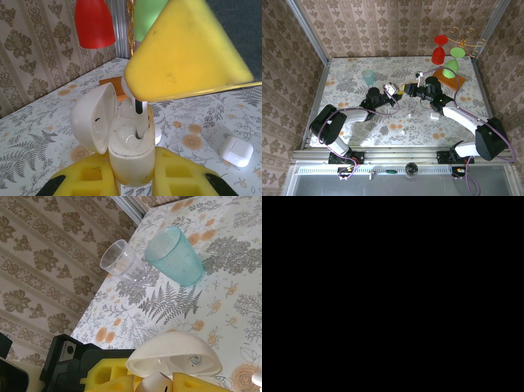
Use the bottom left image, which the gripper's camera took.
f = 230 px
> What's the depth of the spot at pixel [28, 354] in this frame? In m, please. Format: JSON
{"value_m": 0.690}
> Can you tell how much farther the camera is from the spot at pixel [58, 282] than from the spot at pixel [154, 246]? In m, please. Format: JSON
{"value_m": 0.299}
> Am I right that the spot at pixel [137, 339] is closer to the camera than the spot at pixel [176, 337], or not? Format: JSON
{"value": false}
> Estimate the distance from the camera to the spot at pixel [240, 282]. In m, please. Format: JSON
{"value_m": 0.351}
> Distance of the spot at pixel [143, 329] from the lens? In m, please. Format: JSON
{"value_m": 0.454}
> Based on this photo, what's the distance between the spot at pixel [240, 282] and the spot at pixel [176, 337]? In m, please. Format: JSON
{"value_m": 0.294}
